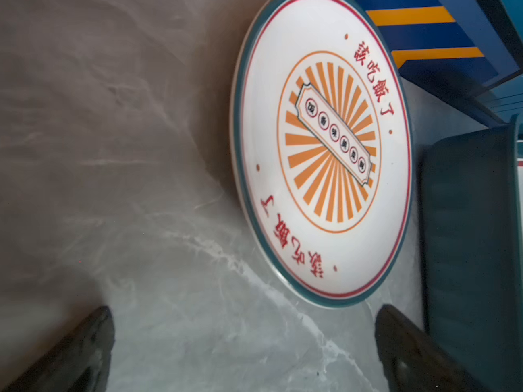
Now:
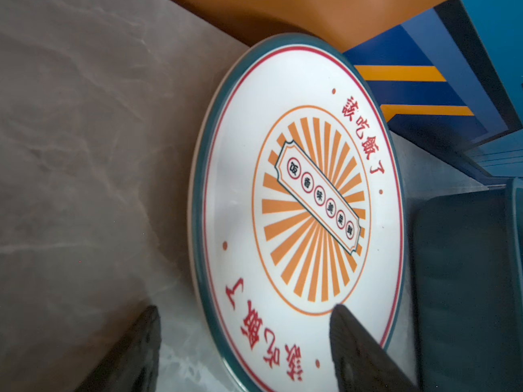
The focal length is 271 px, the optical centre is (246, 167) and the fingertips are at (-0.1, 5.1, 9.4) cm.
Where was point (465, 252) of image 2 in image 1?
[467, 184]
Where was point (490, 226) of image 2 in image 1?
[490, 158]
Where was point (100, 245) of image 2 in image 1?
[164, 164]
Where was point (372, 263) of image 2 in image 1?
[382, 195]
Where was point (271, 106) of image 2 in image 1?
[290, 52]
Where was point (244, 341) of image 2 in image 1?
[277, 242]
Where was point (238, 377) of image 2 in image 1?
[274, 264]
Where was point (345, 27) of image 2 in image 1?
out of view
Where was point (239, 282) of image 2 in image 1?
[269, 198]
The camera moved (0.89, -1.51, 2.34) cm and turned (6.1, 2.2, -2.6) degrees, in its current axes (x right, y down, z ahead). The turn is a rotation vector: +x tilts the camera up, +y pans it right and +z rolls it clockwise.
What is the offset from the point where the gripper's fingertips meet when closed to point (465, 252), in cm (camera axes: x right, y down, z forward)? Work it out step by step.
Match in image 1: (467, 184)
Lens distortion: small, but non-square pixels can throw off triangulation
Estimated depth ≈ 20.7 cm
Right of the camera ≈ 16.8 cm
Down from the camera ≈ 6.1 cm
From the fingertips = (right, down, depth) − fingertips = (16.8, 6.1, 20.7) − (-0.1, 5.1, 9.4) = (16.9, 1.0, 11.3) cm
Between the fingers? no
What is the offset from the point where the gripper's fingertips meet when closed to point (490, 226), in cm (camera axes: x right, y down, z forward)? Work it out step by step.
Match in image 1: (490, 158)
Lens distortion: small, but non-square pixels can throw off triangulation
Estimated depth ≈ 19.7 cm
Right of the camera ≈ 17.8 cm
Down from the camera ≈ 4.0 cm
From the fingertips = (right, down, depth) − fingertips = (17.8, 4.0, 19.7) − (-0.1, 5.1, 9.4) = (17.9, -1.1, 10.3) cm
Between the fingers? no
